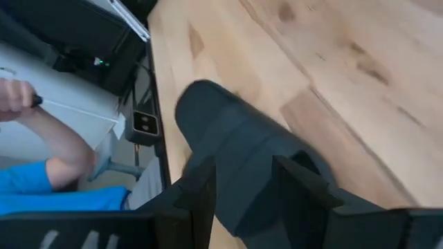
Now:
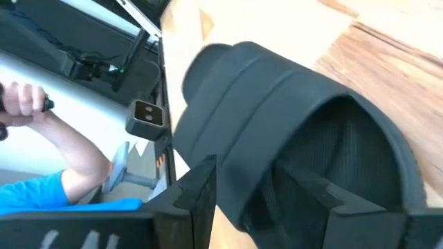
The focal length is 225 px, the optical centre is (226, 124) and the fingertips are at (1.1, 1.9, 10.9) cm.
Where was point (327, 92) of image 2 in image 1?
[292, 150]
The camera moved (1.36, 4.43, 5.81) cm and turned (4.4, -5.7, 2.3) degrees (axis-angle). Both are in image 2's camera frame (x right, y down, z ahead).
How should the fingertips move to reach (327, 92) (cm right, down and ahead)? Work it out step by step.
Same point in image 1: (292, 150)
Lens distortion: small
With the camera's turn undone = (292, 150) rotated by (-4.4, 5.7, -2.3) degrees = (319, 166)
Shift in y = 166 − 92 = 74 px
Pixels from centre = 166 − 124 = 42 px
Depth = (focal length × move down − pixels from centre × move ahead) ÷ shift = (225 × 4.43 − 42 × 5.81) ÷ 74 = (996.75 − 244.02) ÷ 74 = 752.73 ÷ 74 = 10.2 cm
Right of the camera = (x − centre x) × depth ÷ focal length = (327 − 226) × 10.2 ÷ 225 = 4.6 cm
Down from the camera = (y − centre y) × depth ÷ focal length = (92 − 124) × 10.2 ÷ 225 = -1.5 cm
From the fingertips = (right, down, depth) − fingertips = (4.6, -1.5, 10.2) − (1.1, 1.9, 10.9) = (3.5, -3.4, -0.7) cm
If I closed now, would that point be between the fingertips? no
